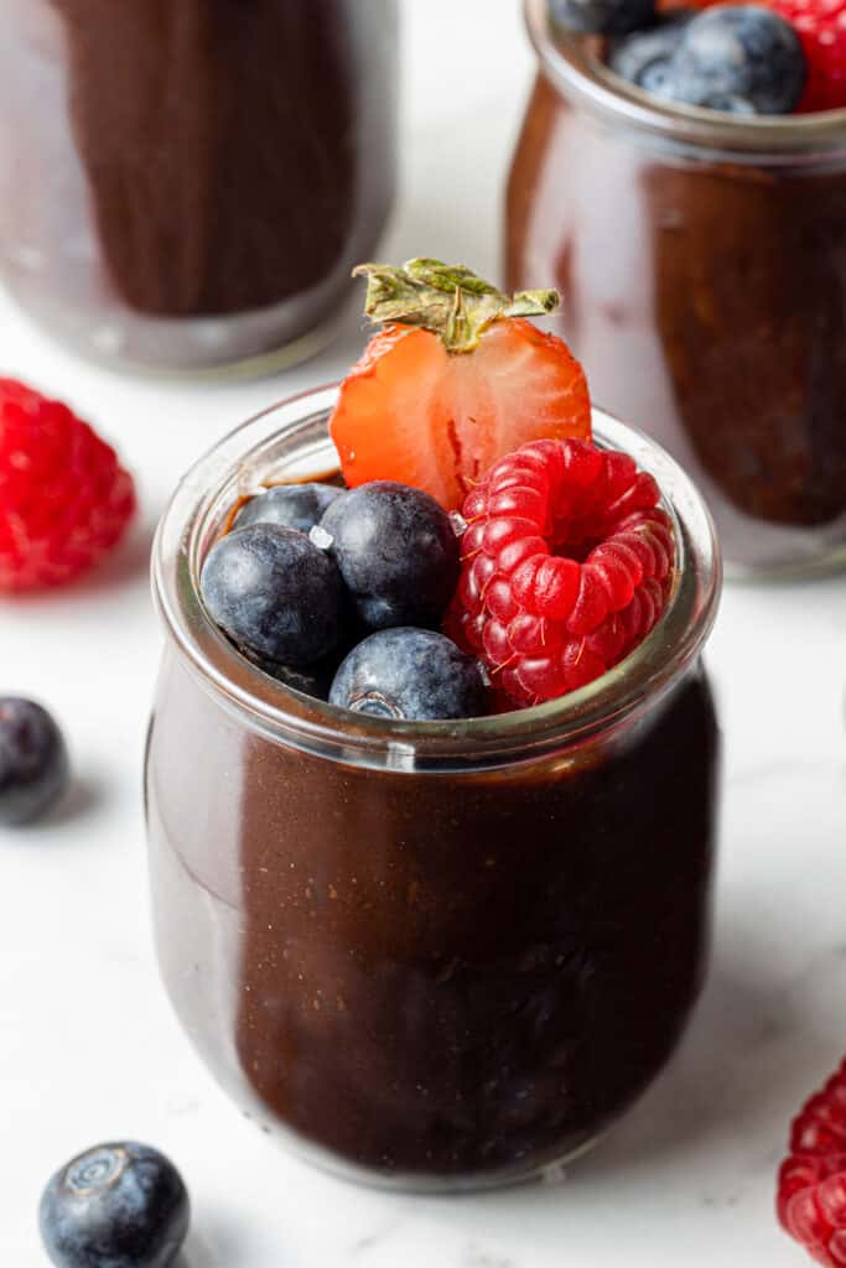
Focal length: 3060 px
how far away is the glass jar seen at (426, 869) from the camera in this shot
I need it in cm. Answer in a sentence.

Along the camera's viewing axis, the glass jar seen at (426, 869) is 33.2 centimeters out.

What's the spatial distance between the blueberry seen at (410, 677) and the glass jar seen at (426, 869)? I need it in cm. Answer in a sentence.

In the real scene, the blueberry seen at (410, 677) and the glass jar seen at (426, 869) are separated by 2.3 centimeters, point to point.

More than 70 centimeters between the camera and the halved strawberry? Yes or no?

No.

